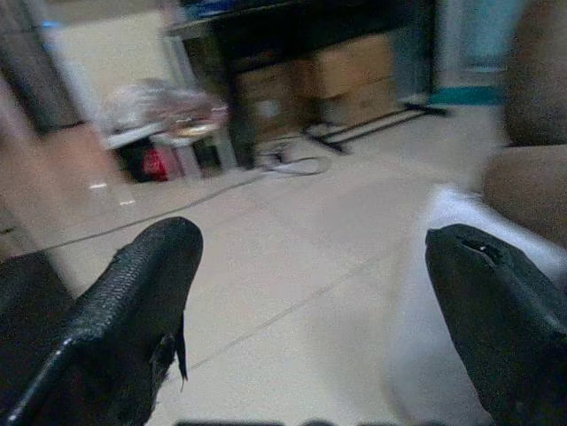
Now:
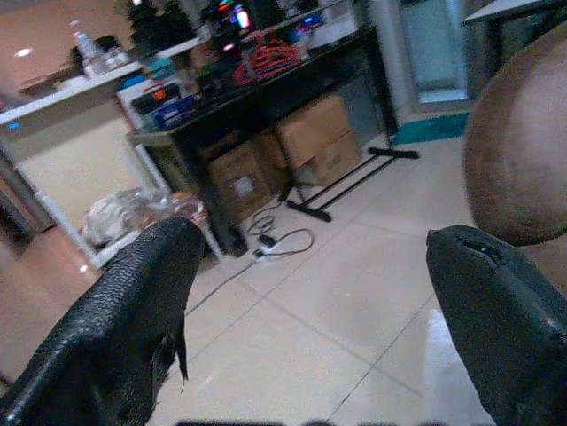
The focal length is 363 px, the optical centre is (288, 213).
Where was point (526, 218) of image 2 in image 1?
[551, 114]
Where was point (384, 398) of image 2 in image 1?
[358, 299]
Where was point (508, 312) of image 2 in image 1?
on the gripper
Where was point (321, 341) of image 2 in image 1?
[309, 246]
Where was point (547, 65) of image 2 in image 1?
out of view
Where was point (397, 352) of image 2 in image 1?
[381, 266]
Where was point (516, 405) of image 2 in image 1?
on the gripper
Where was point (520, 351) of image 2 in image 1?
on the gripper
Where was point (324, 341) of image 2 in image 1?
[312, 246]
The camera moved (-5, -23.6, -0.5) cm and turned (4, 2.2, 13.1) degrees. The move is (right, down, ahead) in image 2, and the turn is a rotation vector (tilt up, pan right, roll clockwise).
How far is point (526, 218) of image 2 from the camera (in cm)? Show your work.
Same point in image 1: (551, 114)
Lens distortion: small
With the camera's turn undone = (551, 114) rotated by (-4, -2.2, -13.1) degrees = (500, 90)
Disparity in y = 90 - 218 = -128 px
Pixels from centre = 90 - 213 = -123 px
Depth = (focal length * move down - pixels from centre * move ahead) / disparity = (363 * (-23.6) - (-123) * (-0.5)) / (-128) = (-8566.8 - 61.5) / (-128) = -8628.3 / (-128) = 67.4 cm
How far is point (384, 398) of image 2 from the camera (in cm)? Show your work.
Same point in image 1: (358, 299)
Lens distortion: small
With the camera's turn undone = (358, 299) rotated by (-4, -2.2, -13.1) degrees = (366, 308)
Disparity in y = 308 - 398 = -90 px
Pixels from centre = 308 - 213 = 95 px
Depth = (focal length * move down - pixels from centre * move ahead) / disparity = (363 * (-23.6) - 95 * (-0.5)) / (-90) = (-8566.8 - (-47.5)) / (-90) = -8519.3 / (-90) = 94.7 cm
